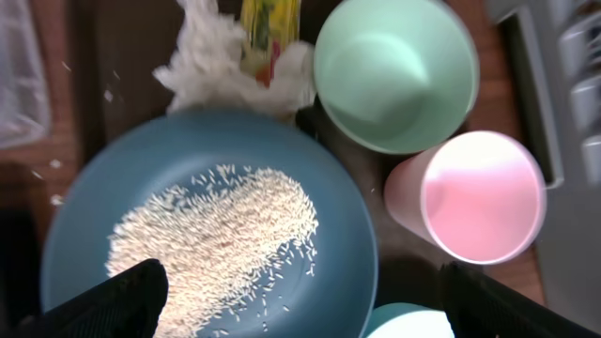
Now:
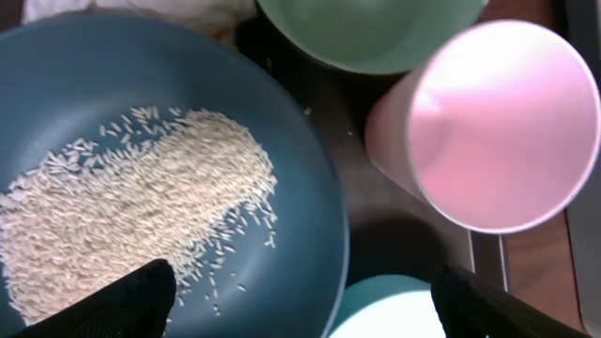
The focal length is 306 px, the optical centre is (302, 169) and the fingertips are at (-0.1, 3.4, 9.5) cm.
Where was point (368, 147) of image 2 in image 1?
[387, 201]
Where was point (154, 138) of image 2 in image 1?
[230, 187]
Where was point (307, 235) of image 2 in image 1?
[342, 266]
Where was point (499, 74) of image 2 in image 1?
[480, 160]
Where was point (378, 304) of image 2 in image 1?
[396, 320]
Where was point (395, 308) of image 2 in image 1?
[410, 323]
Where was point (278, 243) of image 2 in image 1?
[317, 273]
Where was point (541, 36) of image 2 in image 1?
[505, 142]
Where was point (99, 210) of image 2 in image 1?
[184, 240]
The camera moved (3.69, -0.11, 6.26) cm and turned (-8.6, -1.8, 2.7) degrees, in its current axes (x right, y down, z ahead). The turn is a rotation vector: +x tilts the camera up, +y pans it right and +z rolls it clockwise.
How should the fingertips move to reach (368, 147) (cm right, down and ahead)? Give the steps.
In image 1: (387, 201)
Lens distortion: small
Corrected for the turn = (387, 201) rotated by (8.6, 1.8, -2.7) degrees = (397, 151)
Disparity in x = 397 - 368 = 29 px
Pixels from centre = 397 - 302 = 95 px
Depth = (focal length * move right - pixels from centre * move ahead) / disparity = (306 * 3.69 - 95 * 6.26) / 29 = (1129.14 - 594.7) / 29 = 534.44 / 29 = 18.4 cm
Right of the camera = (x - centre x) * depth / focal length = (368 - 302) * 18.4 / 306 = 4.0 cm
Down from the camera = (y - centre y) * depth / focal length = (147 - 169) * 18.4 / 306 = -1.3 cm
From the fingertips = (right, down, depth) - fingertips = (4.0, -1.3, 18.4) - (-0.1, 3.4, 9.5) = (4.1, -4.7, 8.9) cm
Between the fingers? no
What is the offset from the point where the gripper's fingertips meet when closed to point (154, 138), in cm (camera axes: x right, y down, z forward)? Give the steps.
In image 1: (230, 187)
Lens distortion: small
Corrected for the turn = (230, 187) rotated by (8.6, 1.8, -2.7) degrees = (240, 144)
Disparity in x = 240 - 154 = 86 px
Pixels from centre = 240 - 302 = -62 px
Depth = (focal length * move right - pixels from centre * move ahead) / disparity = (306 * 3.69 - (-62) * 6.26) / 86 = (1129.14 - (-388.12)) / 86 = 1517.26 / 86 = 17.6 cm
Right of the camera = (x - centre x) * depth / focal length = (154 - 302) * 17.6 / 306 = -8.5 cm
Down from the camera = (y - centre y) * depth / focal length = (138 - 169) * 17.6 / 306 = -1.8 cm
From the fingertips = (right, down, depth) - fingertips = (-8.5, -1.8, 17.6) - (-0.1, 3.4, 9.5) = (-8.4, -5.2, 8.1) cm
Between the fingers? no
